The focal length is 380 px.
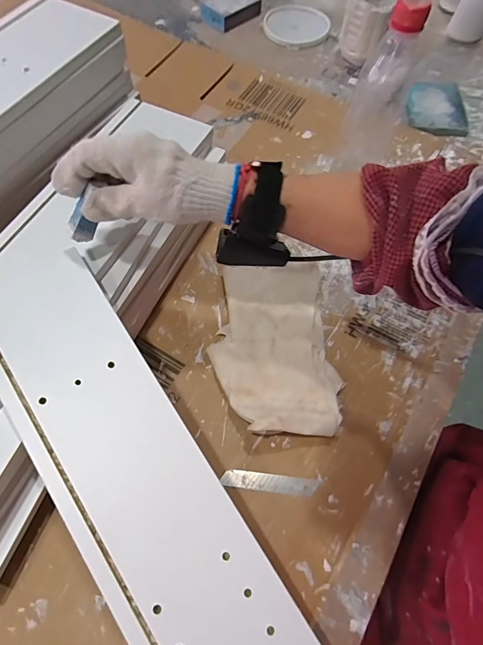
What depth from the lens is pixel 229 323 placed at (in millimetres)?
459

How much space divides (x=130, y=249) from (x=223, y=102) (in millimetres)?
399

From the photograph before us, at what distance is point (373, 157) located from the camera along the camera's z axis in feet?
2.06

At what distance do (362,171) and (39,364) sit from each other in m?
0.31

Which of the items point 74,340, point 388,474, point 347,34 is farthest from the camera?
point 347,34

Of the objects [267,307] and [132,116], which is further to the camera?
[132,116]

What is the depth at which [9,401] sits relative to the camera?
30.0cm

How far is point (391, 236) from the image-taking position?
310mm

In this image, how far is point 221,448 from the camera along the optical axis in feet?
1.27

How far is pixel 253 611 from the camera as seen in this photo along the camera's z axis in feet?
0.90

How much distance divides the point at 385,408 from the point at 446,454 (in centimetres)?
8.4

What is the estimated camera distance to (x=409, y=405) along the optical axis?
16.94 inches

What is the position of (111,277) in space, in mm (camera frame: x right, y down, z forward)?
(-137, -41, 390)

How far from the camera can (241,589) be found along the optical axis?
0.917 ft

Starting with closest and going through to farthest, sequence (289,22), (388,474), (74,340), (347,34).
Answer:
(74,340)
(388,474)
(347,34)
(289,22)

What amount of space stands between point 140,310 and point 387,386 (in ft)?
0.97

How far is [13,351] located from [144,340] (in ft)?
0.52

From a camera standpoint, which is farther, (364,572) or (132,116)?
(132,116)

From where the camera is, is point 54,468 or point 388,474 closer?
point 54,468

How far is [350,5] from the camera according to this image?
70.4 cm

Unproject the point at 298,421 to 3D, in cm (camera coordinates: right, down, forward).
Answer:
(5.6, 10.5, 38.2)

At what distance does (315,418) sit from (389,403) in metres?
0.10

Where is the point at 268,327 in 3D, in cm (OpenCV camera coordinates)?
(2.9, 1.2, 45.7)
